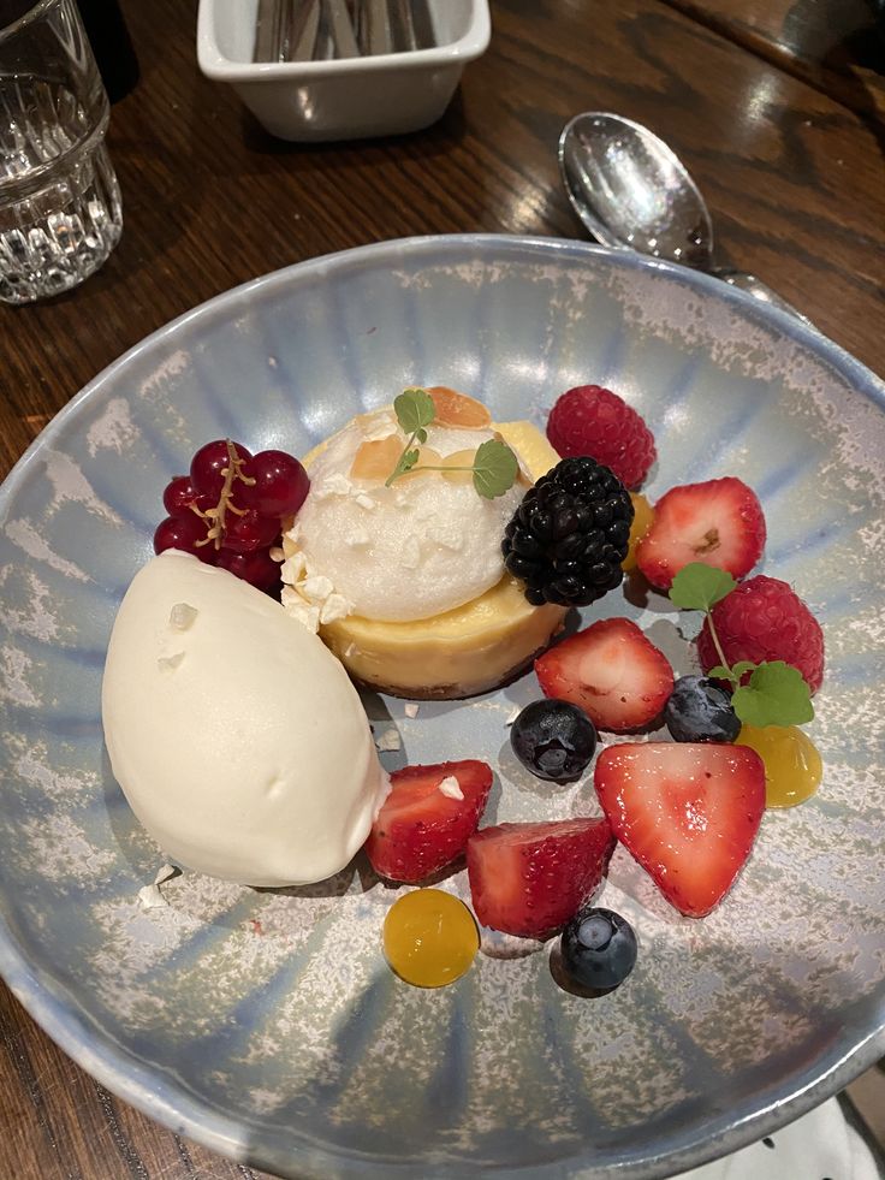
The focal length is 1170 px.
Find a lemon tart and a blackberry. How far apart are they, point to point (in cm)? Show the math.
Lemon tart: pixel (417, 555), depth ≈ 22.3 cm
Blackberry: pixel (570, 534), depth ≈ 21.4 cm
Offset across the image ≈ 2.8 cm
Depth offset = 22.3 - 21.4 = 0.9 cm
Distance = √(offset across the image² + depth offset²) = √(2.8² + 0.9²) = 2.9 cm
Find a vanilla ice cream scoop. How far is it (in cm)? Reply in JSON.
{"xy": [235, 730], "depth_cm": 20.2}
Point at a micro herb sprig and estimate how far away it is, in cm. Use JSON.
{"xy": [765, 679], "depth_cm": 21.7}
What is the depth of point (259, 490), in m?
0.23
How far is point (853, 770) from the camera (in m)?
0.22
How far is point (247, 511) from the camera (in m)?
0.23
